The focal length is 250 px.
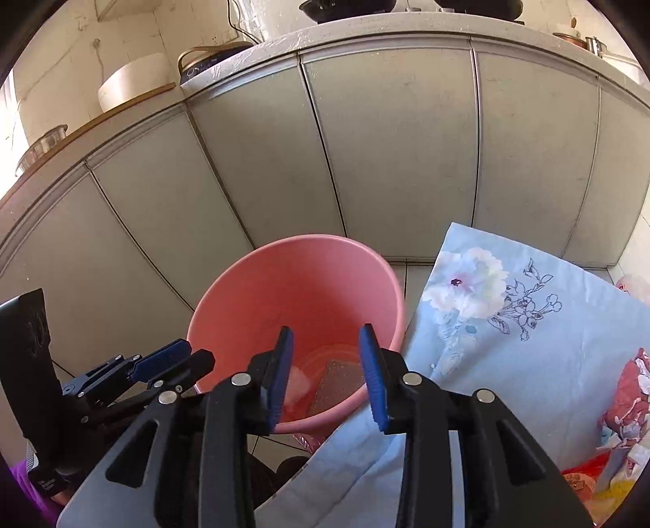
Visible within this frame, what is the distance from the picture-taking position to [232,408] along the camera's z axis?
0.061 metres

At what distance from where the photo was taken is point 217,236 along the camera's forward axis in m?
0.781

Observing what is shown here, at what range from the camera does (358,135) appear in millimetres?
553

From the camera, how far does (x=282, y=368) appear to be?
0.302ft

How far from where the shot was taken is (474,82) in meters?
0.363

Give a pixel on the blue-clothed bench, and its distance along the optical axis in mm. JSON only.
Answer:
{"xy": [528, 357], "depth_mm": 145}

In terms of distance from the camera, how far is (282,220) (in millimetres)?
832

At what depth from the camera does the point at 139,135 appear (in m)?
0.441

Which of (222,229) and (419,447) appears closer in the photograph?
(419,447)

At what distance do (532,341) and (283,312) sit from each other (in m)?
0.314

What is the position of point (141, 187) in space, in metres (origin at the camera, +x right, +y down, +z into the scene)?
(-0.468, -0.205, 0.489)

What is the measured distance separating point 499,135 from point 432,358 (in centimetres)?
57.4

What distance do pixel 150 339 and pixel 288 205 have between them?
577mm

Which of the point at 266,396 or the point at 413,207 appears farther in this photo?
the point at 413,207

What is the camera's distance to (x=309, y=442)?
1.086 feet

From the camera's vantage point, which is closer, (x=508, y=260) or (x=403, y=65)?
(x=508, y=260)

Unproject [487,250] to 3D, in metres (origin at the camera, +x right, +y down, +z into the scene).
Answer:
(0.164, -0.018, 0.217)

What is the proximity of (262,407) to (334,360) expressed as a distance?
349 mm
